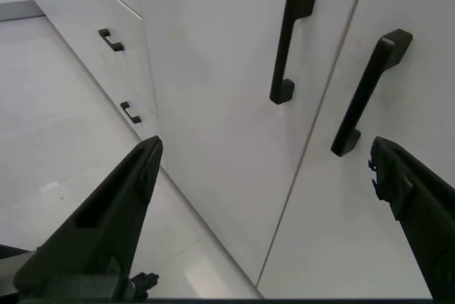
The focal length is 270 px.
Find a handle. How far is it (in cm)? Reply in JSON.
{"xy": [392, 45], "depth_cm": 15.0}
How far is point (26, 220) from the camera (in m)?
0.796
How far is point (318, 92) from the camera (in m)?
0.230
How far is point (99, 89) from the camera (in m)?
1.158
